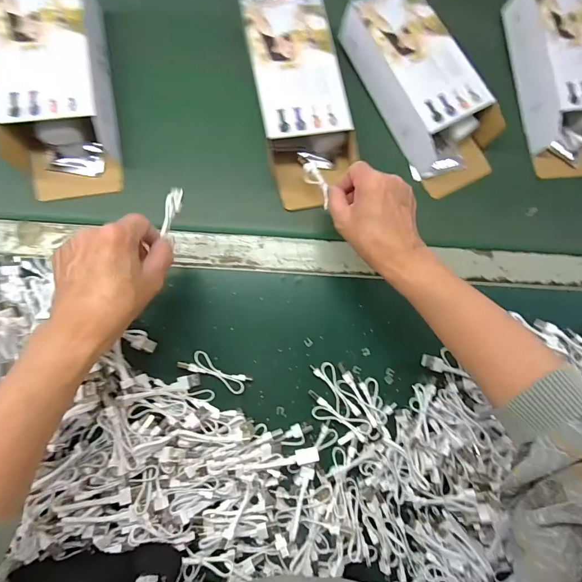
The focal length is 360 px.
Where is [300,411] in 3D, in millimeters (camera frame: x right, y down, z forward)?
(11, 132, 393)

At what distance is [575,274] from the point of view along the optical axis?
0.431m

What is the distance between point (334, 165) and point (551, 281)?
308 mm

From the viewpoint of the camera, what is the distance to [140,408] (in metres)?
0.370

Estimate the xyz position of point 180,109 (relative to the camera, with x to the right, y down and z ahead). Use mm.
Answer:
(-148, -243, 481)

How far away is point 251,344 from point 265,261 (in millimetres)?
97

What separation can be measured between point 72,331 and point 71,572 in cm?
23.8

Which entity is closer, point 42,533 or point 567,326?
point 42,533

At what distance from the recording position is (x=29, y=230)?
40.5 cm

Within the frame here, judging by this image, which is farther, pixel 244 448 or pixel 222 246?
pixel 222 246

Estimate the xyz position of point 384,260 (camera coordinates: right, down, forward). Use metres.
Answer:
(0.084, -0.027, 0.316)

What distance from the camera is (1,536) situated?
252 mm

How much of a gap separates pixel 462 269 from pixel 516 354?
18.6 cm

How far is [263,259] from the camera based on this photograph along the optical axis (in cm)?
42.2

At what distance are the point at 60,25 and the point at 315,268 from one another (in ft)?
1.285

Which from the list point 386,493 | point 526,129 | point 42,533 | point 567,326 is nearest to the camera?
point 42,533

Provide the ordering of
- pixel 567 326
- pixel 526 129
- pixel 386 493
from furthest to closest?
pixel 526 129 > pixel 567 326 > pixel 386 493

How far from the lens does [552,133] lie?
43.7 centimetres

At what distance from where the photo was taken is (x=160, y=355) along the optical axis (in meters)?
0.391

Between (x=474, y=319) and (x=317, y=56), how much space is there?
1.139 feet

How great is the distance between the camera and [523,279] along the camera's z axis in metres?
0.434

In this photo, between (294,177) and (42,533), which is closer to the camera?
(42,533)

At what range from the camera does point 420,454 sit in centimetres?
37.5
